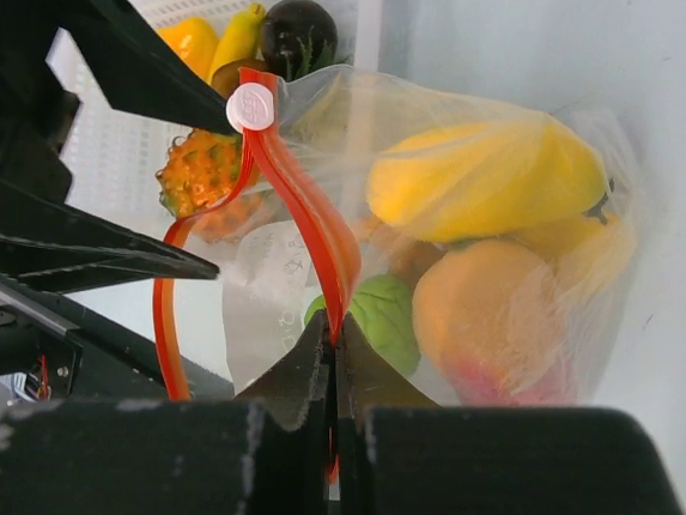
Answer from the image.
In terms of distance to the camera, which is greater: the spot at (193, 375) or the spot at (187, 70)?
the spot at (193, 375)
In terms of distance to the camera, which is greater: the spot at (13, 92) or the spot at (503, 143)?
the spot at (503, 143)
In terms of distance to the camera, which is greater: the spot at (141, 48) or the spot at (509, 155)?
the spot at (509, 155)
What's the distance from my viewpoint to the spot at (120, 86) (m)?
around 0.215 metres
